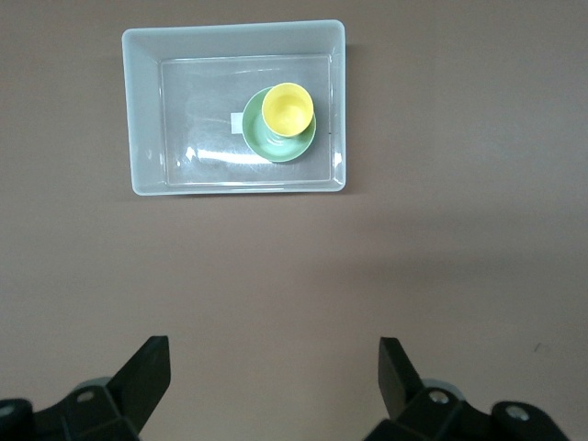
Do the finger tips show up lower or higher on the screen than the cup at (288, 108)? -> lower
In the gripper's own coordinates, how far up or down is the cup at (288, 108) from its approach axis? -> 20.3 cm up
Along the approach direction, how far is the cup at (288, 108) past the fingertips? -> 38.9 cm
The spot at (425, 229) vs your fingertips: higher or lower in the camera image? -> higher
